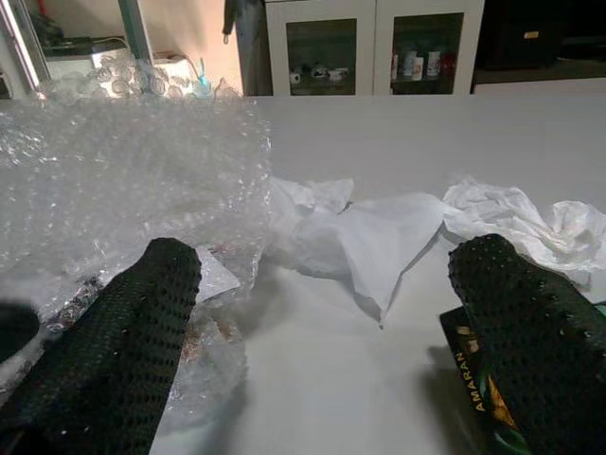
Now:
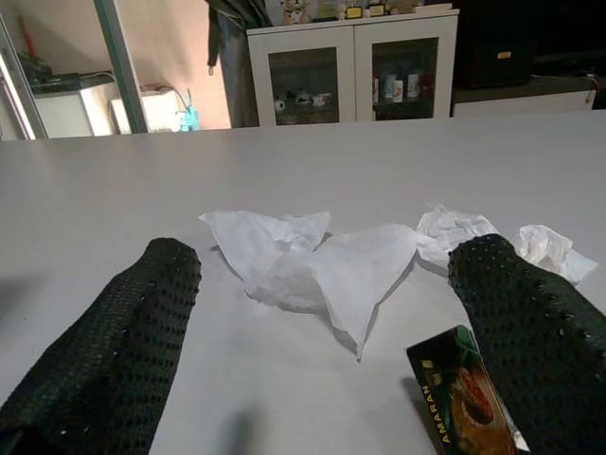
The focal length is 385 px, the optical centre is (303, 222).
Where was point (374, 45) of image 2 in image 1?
[396, 19]
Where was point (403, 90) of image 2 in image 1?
[423, 68]
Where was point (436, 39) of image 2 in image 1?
[461, 15]
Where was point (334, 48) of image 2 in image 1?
[354, 20]
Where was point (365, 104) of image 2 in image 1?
[383, 81]
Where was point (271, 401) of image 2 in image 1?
[291, 362]
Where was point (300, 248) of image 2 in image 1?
[325, 211]
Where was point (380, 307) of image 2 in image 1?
[403, 276]
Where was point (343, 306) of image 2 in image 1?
[368, 272]
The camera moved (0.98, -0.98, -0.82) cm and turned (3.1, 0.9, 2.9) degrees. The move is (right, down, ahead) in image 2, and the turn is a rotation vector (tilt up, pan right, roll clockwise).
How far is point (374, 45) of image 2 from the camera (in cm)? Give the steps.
Match in image 1: (396, 19)
Lens distortion: small
With the camera's turn undone = (396, 19) rotated by (-3.1, -0.9, -2.9) degrees = (378, 41)
Shift in x = 378 − 374 = 4 px, too small to triangulate
Estimated depth ≈ 117.6 cm
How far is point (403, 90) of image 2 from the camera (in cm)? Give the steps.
Match in image 1: (423, 68)
Lens distortion: small
With the camera's turn undone = (423, 68) rotated by (-3.1, -0.9, -2.9) degrees = (407, 87)
Shift in x = 407 − 403 = 4 px, too small to triangulate
Estimated depth ≈ 126.0 cm
